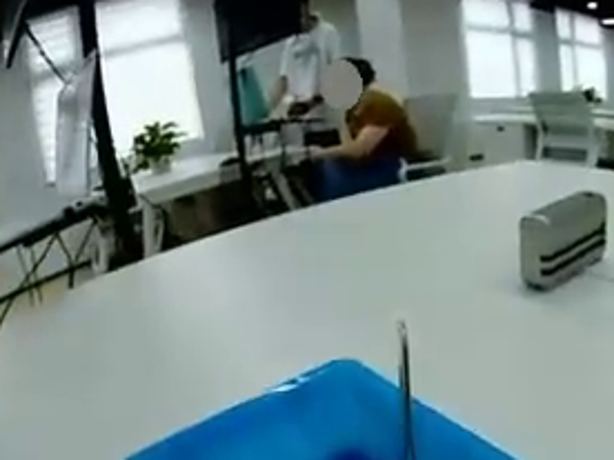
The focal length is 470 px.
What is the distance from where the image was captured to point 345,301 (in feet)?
1.360

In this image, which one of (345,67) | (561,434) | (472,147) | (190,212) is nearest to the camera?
(561,434)

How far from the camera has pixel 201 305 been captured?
471 mm

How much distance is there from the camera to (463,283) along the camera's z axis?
40.7 centimetres

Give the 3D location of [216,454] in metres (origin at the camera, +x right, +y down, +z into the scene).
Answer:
(-0.042, 0.094, 0.184)

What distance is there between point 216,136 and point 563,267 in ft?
13.371

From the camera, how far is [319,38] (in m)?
2.563

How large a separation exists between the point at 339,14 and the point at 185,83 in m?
1.694

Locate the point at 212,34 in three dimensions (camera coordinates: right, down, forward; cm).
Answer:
(-93.5, -182.4, 405.6)

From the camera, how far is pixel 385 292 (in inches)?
16.39

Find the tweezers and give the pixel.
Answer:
(410, 447)

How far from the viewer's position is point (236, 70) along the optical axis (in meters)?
1.934

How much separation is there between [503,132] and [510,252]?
2.764 meters

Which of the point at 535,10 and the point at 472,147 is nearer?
the point at 472,147

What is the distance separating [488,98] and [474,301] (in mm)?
5122

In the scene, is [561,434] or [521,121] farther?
[521,121]

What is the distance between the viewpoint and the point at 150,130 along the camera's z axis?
2933 mm

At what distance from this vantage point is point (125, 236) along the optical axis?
0.879 metres
